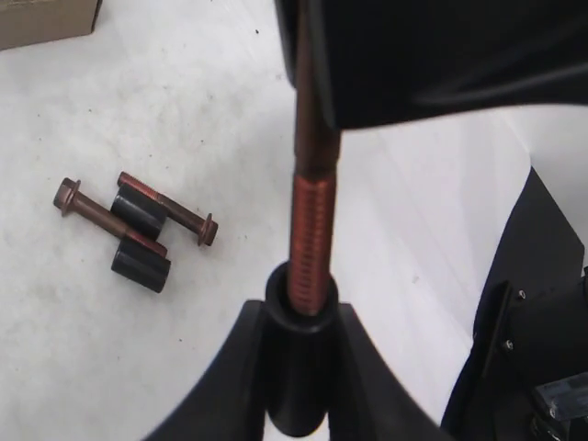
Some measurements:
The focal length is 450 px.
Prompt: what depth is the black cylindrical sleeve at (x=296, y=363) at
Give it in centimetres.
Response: Close to 9.5 centimetres.

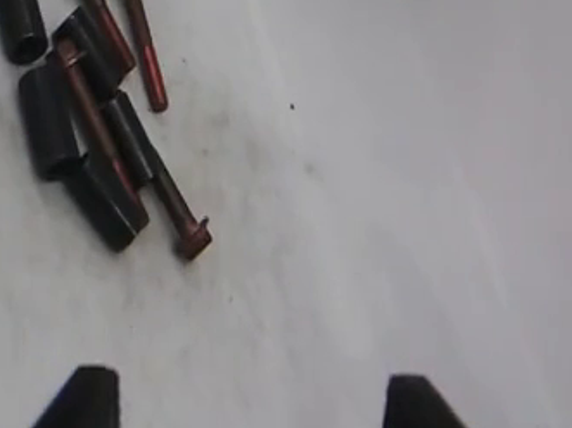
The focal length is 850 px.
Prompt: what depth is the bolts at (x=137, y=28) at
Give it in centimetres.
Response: Close to 36.6 centimetres.

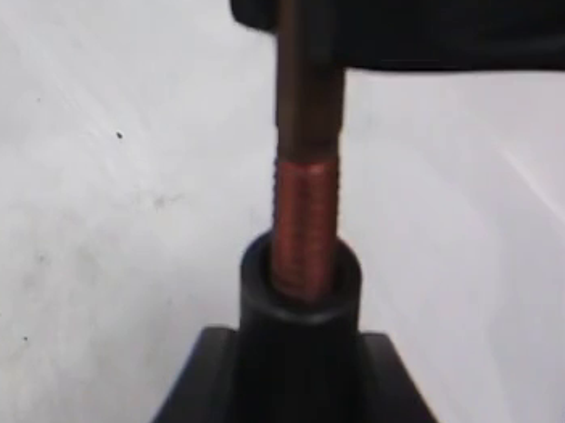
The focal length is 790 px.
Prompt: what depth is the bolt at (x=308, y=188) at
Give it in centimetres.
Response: Close to 8.9 centimetres.

